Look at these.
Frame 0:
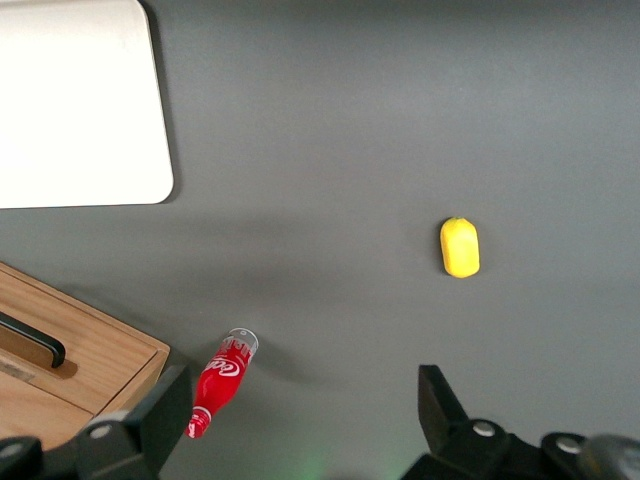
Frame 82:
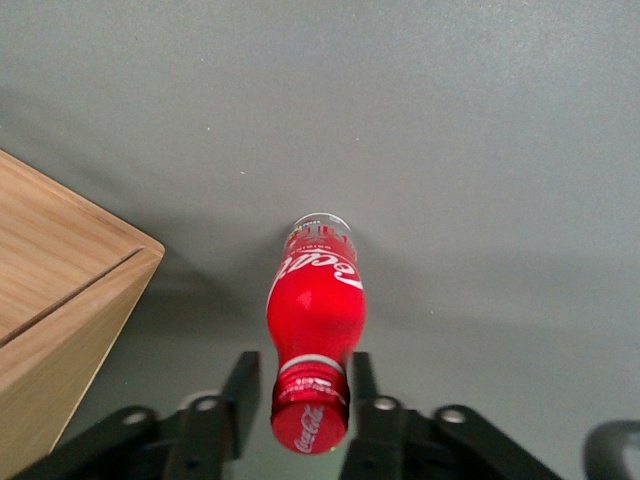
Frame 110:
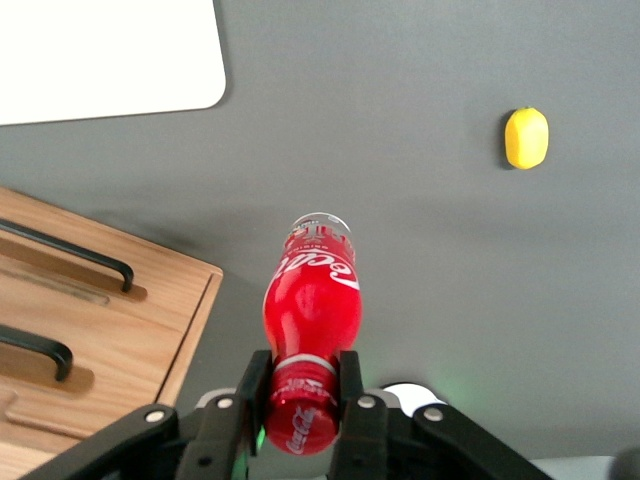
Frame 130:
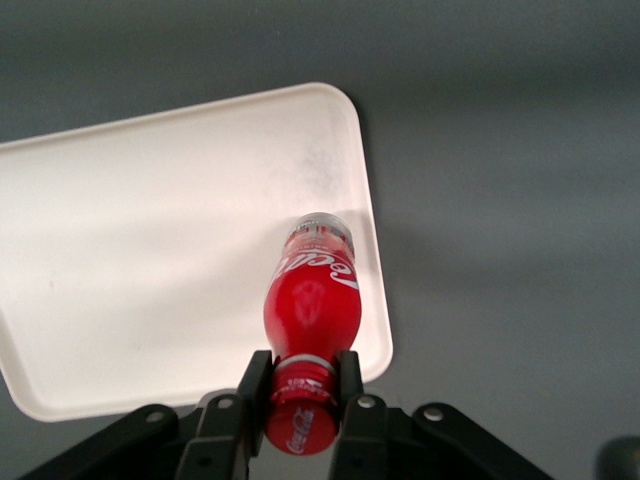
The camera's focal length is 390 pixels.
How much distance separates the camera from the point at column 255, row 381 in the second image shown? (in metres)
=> 0.143 m.
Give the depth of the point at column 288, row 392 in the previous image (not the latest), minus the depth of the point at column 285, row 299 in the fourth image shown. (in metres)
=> -0.053 m.
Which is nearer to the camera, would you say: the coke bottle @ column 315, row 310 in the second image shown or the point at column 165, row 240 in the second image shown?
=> The coke bottle @ column 315, row 310 in the second image shown.
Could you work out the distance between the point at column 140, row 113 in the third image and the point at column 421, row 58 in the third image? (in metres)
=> 0.368 m.
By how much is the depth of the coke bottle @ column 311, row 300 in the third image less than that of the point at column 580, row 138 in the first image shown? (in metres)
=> 0.301 m.
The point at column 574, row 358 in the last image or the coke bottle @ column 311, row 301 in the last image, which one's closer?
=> The coke bottle @ column 311, row 301 in the last image.
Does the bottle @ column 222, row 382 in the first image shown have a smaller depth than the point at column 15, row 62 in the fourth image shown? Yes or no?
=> No.
